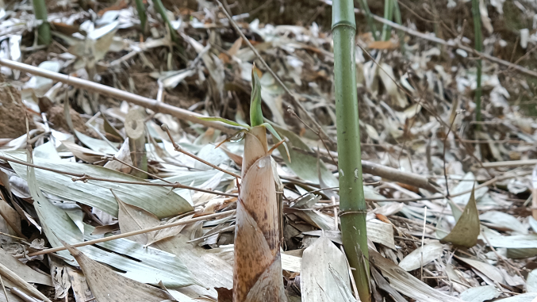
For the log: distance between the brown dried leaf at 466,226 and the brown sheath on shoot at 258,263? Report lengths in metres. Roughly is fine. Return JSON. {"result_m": 0.41}
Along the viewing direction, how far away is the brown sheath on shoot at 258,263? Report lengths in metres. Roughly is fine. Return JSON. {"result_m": 0.41}
